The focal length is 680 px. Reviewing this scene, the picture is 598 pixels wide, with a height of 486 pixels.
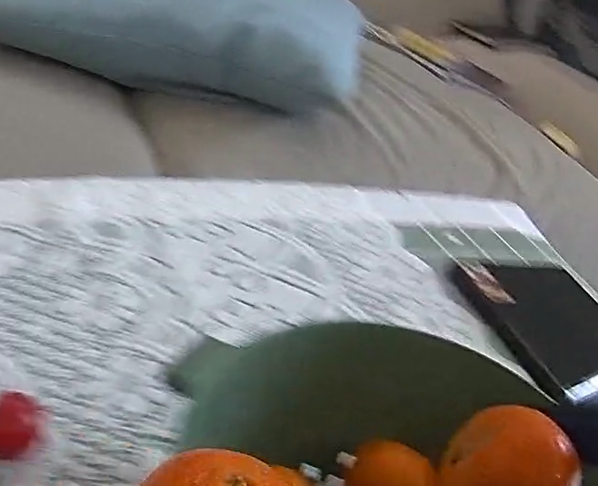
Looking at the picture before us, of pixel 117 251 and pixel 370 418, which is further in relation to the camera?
pixel 117 251

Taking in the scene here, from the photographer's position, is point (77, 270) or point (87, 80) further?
point (87, 80)

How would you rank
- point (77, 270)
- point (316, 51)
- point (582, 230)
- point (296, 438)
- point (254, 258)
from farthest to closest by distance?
point (582, 230) → point (316, 51) → point (254, 258) → point (77, 270) → point (296, 438)

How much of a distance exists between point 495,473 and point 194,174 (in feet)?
1.74

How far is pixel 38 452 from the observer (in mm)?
294

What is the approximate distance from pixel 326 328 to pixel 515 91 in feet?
3.44

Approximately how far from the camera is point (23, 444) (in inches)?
11.04

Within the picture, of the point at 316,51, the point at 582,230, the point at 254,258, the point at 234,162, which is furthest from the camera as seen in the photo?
the point at 582,230

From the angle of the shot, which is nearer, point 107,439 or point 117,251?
point 107,439

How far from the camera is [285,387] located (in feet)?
0.96

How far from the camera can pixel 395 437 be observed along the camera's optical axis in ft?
1.05

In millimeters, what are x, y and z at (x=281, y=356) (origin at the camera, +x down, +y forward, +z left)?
(48, 285, 7)

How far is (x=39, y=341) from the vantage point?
36.2 cm

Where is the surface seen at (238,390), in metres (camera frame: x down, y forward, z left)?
(0.059, 0.268, 0.024)

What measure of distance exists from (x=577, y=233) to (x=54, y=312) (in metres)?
0.76

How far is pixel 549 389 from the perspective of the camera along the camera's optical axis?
44.6cm

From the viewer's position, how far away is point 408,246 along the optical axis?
0.58 m

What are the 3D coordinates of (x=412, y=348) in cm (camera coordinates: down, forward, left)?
(4.9, 31.5, -5.4)

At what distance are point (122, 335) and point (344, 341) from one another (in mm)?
147

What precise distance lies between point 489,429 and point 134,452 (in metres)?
0.20

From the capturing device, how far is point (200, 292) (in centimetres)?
44.1

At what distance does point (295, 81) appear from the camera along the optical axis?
715mm

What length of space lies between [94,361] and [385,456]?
0.17m
